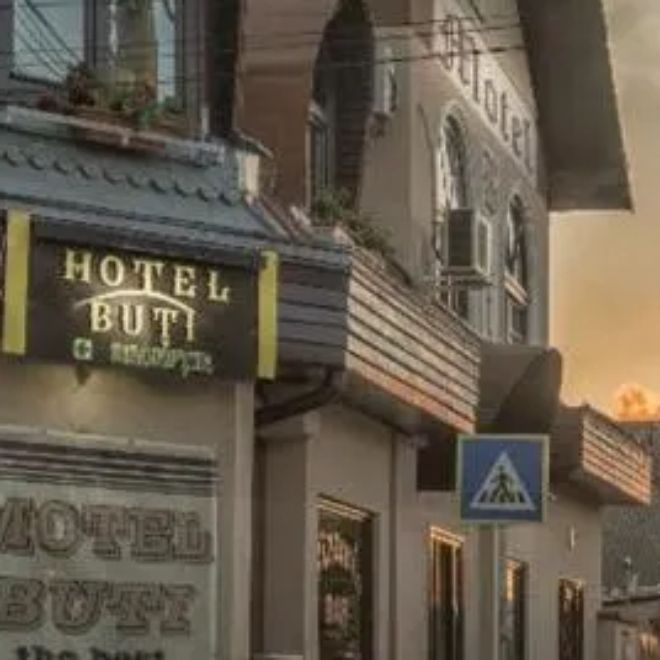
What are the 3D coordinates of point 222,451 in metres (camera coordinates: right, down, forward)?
(-0.75, 0.85, 20.59)

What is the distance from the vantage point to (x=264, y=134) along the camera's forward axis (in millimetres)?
22362

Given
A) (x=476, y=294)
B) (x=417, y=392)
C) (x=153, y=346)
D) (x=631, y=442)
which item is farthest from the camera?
(x=631, y=442)

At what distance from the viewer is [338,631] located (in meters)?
24.1

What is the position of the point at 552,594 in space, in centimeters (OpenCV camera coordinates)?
(269, 319, 3561)

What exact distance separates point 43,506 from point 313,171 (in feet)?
19.8

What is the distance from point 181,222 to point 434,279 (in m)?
8.20

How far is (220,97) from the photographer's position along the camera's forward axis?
21.3 metres

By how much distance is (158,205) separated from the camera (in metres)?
20.1

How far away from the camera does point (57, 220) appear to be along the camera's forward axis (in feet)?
62.3

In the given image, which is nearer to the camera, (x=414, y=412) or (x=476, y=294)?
(x=414, y=412)

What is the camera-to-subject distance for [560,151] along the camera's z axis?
126 ft

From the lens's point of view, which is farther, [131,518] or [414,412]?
[414,412]

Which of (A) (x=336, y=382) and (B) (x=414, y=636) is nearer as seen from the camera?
(A) (x=336, y=382)

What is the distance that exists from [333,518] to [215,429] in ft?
11.7

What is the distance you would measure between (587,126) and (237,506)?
1805 cm

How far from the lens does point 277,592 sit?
22.3 meters

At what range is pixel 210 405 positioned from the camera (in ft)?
67.3

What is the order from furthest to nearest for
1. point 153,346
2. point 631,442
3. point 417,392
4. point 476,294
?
1. point 631,442
2. point 476,294
3. point 417,392
4. point 153,346

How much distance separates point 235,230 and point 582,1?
15756 mm

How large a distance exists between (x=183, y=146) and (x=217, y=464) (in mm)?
2228

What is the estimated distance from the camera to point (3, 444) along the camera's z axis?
19154 mm

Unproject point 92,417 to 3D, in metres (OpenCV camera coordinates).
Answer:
(-1.60, 0.59, 19.82)
